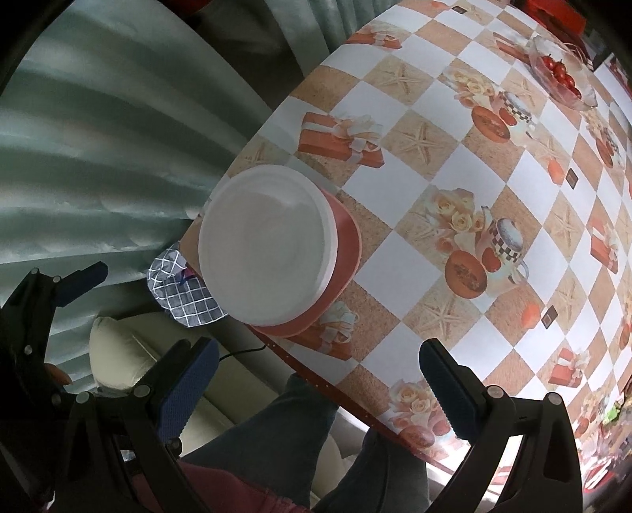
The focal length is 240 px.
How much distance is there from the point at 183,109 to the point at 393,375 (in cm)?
58.4

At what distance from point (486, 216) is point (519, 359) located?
0.169 meters

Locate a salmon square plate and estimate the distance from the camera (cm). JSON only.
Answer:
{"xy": [348, 253], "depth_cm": 20.5}

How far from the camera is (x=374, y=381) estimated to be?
0.778 ft

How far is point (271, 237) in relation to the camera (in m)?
0.235

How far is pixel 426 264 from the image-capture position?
0.709 ft

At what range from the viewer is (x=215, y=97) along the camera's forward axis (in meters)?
0.416

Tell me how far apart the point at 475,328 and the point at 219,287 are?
0.836 ft

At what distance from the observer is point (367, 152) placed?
219 mm

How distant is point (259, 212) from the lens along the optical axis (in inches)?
8.93

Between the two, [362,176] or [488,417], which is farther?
[362,176]

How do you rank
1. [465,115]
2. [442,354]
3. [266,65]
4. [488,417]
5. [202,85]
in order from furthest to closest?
[266,65], [202,85], [465,115], [442,354], [488,417]

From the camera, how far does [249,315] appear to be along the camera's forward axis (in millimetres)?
199

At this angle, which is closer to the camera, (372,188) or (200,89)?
(372,188)

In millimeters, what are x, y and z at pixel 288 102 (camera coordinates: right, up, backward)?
(-36, 190, -233)

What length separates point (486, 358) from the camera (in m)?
0.204

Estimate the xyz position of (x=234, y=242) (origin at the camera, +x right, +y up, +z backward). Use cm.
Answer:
(-8.4, 2.4, -22.8)

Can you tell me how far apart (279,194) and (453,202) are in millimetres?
167
